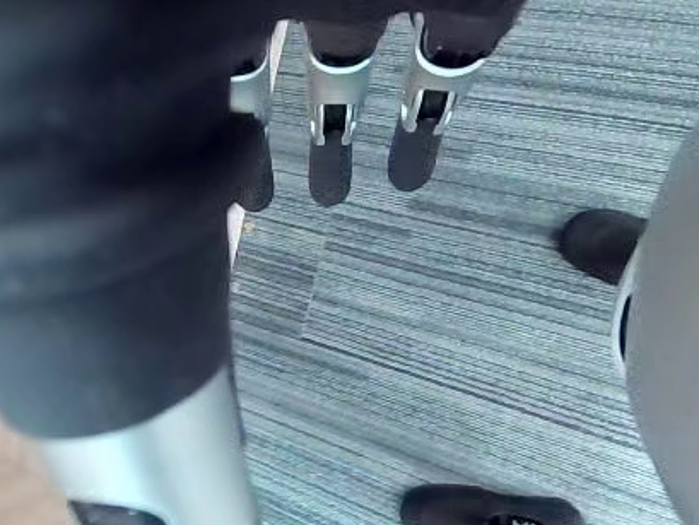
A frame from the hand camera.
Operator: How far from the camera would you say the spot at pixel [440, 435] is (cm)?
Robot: approx. 60.2 cm
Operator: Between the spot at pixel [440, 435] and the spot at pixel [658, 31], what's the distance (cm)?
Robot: approx. 46.2 cm
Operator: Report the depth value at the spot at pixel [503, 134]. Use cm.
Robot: approx. 60.1 cm
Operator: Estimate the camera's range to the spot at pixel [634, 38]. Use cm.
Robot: approx. 57.7 cm
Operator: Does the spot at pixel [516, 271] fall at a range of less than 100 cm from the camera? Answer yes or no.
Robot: yes
